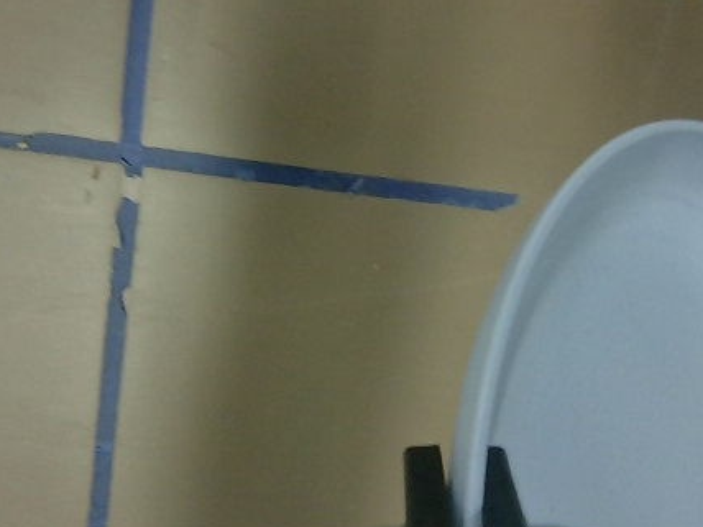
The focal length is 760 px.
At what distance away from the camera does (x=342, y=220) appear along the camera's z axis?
0.371 meters

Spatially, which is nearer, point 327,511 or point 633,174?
point 633,174

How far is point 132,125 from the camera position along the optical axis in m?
0.352

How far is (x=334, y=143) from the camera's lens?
359mm

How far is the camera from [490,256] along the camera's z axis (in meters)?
0.381

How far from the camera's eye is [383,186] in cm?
36.6

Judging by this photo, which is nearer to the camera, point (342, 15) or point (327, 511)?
point (342, 15)

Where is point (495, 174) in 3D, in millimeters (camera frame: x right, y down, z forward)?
(70, -43, 367)

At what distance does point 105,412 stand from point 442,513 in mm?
304

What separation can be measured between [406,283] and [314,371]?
67 millimetres

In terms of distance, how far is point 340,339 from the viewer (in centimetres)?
39.2

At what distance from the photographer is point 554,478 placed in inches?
8.12

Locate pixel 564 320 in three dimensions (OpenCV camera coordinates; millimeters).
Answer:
(57, 15, 202)

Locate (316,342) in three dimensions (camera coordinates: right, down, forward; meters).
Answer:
(-0.018, 0.040, 0.391)

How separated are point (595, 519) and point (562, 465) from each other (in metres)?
0.019

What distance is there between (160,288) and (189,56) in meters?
0.113

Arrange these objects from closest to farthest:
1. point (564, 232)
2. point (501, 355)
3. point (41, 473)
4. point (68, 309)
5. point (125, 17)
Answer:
point (501, 355) → point (564, 232) → point (125, 17) → point (68, 309) → point (41, 473)

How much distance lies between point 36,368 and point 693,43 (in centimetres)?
35.7

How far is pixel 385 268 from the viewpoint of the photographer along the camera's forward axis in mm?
380

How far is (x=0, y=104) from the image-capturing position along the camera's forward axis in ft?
1.136

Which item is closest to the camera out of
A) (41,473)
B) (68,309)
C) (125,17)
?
(125,17)

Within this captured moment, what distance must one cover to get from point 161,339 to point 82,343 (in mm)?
38
